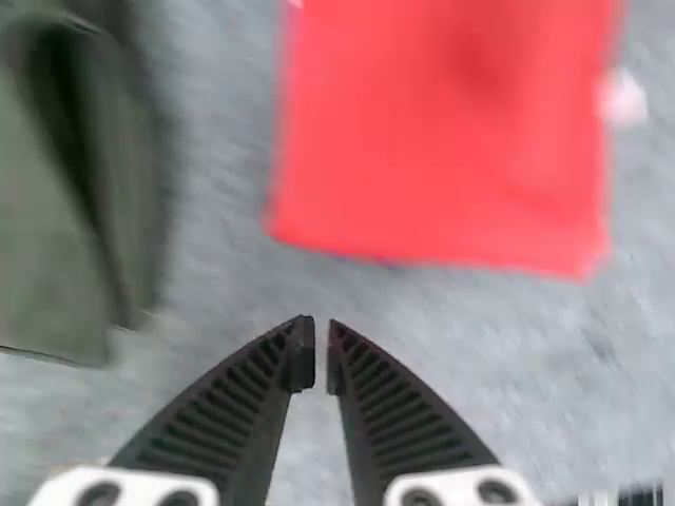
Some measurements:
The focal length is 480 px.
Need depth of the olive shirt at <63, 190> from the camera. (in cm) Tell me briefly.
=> Seen from the camera, the olive shirt at <63, 190> lies at a depth of 23.8 cm.
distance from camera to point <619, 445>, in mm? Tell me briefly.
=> The distance between the lens and point <619, 445> is 302 mm.
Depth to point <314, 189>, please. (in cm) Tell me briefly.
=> The estimated depth of point <314, 189> from the camera is 20.2 cm.
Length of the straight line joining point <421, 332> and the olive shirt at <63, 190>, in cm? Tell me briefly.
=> distance from point <421, 332> to the olive shirt at <63, 190> is roughly 20.2 cm
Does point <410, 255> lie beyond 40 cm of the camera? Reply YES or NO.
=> NO
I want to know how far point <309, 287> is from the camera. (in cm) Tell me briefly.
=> From the viewpoint of this photo, point <309, 287> is 26.1 cm away.
